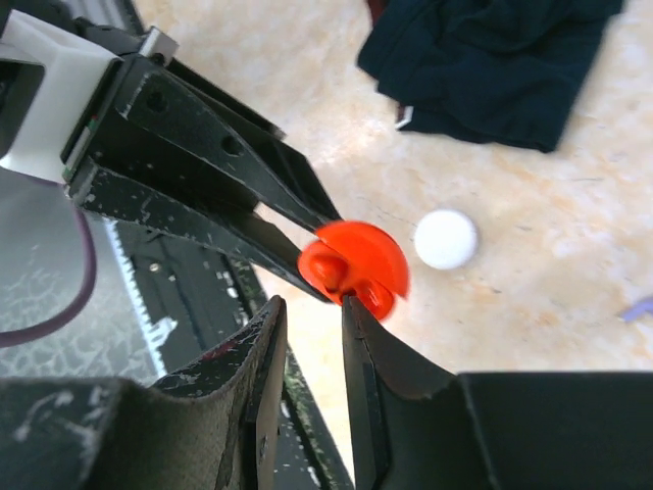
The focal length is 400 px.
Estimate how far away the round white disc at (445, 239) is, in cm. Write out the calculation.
Actual size ≈ 4.8 cm
Edges: (414, 239), (476, 239)
Size in pixels = 476 - 414 = 62 px
Depth = focal length * actual size / size in pixels = 400 * 4.8 / 62 = 31.0 cm
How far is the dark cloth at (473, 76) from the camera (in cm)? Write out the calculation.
Actual size ≈ 15.9 cm
Edges: (371, 76), (586, 76)
Size in pixels = 586 - 371 = 215 px
Depth = focal length * actual size / size in pixels = 400 * 15.9 / 215 = 29.6 cm
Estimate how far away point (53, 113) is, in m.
0.150
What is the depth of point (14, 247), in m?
0.536
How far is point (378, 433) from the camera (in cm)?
6.5
